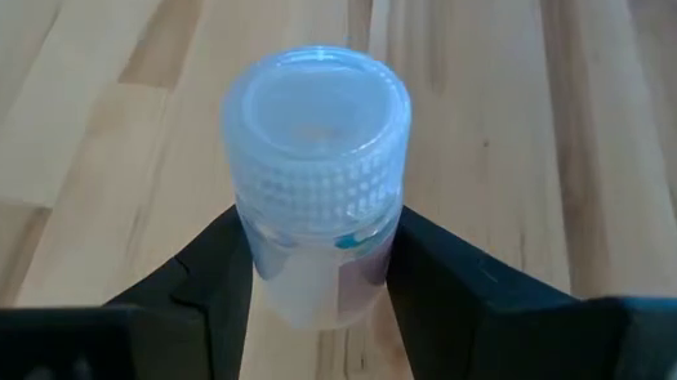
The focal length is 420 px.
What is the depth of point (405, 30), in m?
0.220
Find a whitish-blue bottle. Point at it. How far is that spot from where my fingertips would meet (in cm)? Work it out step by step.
Where the fingertips would meet: pixel (318, 221), depth ≈ 10.9 cm
Whitish-blue bottle: pixel (317, 186), depth ≈ 6.4 cm
Forward = object depth − fingertip depth = 6.4 − 10.9 = -4.5 cm
Right of the fingertips ≈ -0.4 cm
Down from the fingertips ≈ -1.3 cm
Total distance = √(forward² + right² + down²) = √((-4.5)² + (-0.4)² + (-1.3)²) = 4.7 cm
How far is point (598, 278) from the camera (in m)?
0.163
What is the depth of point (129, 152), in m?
0.199
